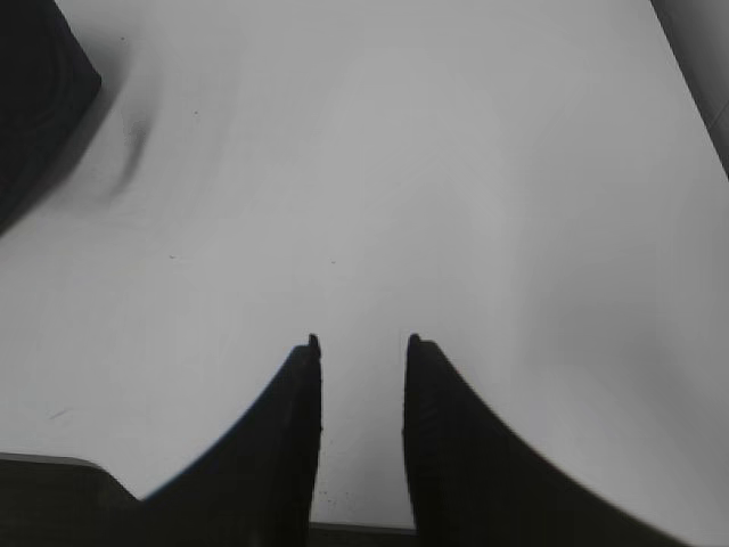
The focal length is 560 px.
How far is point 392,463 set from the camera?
1.069 feet

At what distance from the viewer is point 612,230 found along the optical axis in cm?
42.7

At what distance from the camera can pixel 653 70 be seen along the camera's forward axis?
542 mm

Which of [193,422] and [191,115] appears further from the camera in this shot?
[191,115]

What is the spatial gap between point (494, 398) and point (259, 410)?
28.6 centimetres

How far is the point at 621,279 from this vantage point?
40.2cm

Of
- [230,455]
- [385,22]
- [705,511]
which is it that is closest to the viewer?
[230,455]

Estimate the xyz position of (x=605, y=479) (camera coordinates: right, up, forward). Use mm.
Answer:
(136, -130, 323)

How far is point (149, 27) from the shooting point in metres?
0.56

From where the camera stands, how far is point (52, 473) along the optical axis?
1.046 feet

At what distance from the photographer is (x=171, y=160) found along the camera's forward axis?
46.2 cm

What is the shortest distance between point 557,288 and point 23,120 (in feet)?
1.29

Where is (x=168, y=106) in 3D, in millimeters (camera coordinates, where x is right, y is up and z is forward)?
(-177, 130, 498)

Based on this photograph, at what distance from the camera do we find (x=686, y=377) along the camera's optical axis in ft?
1.18

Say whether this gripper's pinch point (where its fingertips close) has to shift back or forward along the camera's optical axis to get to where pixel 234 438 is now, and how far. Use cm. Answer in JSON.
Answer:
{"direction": "back", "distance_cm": 4.0}

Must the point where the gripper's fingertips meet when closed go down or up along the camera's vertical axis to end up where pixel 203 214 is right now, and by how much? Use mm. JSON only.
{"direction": "up", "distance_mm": 55}

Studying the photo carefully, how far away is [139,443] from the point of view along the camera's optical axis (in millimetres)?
329

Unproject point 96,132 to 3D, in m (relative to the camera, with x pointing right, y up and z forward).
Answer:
(-0.229, 0.102, 0.477)

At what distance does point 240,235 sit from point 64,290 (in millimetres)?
124

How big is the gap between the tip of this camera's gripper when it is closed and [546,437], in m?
0.26

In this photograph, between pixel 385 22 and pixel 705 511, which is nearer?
pixel 705 511

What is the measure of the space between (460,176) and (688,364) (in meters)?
0.21

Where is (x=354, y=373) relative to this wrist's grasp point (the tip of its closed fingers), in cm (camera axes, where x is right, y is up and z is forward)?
(-0.7, -5.2, 23.6)

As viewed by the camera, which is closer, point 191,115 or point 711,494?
point 711,494

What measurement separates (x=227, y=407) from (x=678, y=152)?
41.5 cm

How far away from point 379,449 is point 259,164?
24.9 cm

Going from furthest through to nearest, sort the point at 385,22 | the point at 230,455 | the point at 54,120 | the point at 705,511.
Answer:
the point at 385,22 → the point at 54,120 → the point at 705,511 → the point at 230,455
